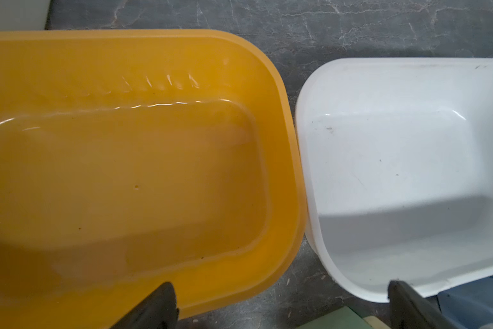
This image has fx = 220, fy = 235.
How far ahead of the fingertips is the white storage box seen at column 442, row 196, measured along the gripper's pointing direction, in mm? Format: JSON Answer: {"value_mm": 135}
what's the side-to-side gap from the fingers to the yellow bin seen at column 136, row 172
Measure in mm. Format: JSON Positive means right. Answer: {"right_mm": -119}
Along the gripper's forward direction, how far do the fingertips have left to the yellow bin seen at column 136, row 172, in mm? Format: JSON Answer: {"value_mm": 98}
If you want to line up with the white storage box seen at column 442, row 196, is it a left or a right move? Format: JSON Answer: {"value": "right"}
